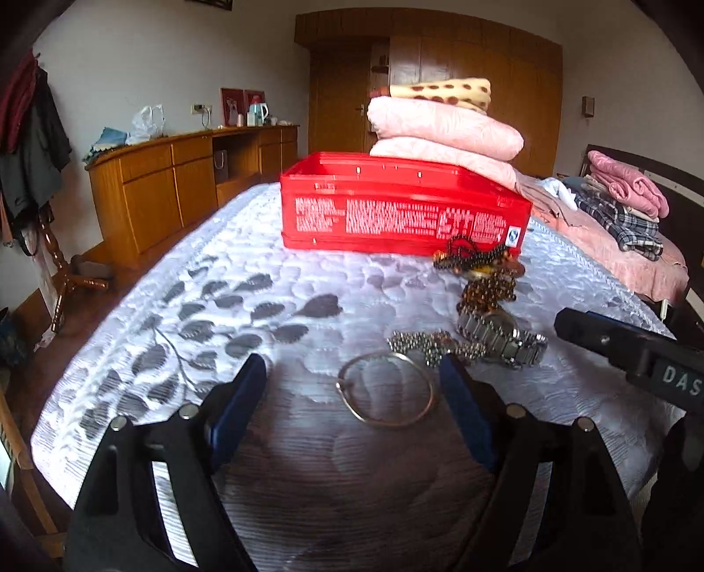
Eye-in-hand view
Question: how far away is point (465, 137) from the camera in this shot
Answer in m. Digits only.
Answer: 0.861

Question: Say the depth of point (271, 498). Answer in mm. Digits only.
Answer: 71

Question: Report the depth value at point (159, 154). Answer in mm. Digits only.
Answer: 1094

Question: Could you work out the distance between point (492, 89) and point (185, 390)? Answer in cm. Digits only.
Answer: 384.3

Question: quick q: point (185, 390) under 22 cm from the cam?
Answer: yes

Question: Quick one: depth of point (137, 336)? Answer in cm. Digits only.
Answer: 13.1

